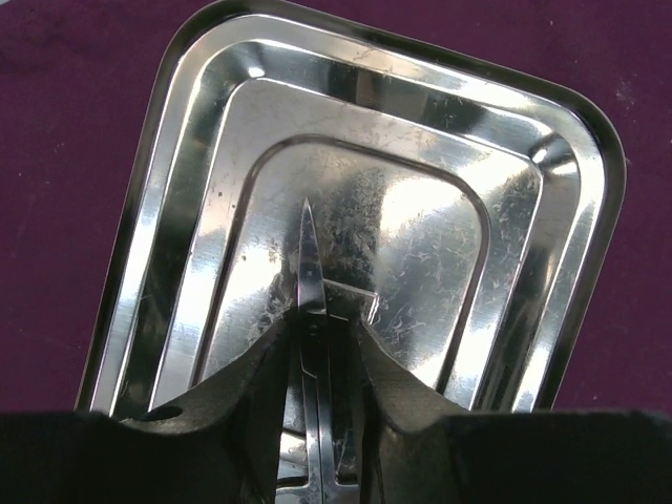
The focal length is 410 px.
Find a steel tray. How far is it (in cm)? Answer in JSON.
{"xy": [463, 179], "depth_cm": 14.8}
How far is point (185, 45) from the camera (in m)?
0.142
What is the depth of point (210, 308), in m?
0.153
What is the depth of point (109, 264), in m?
0.151
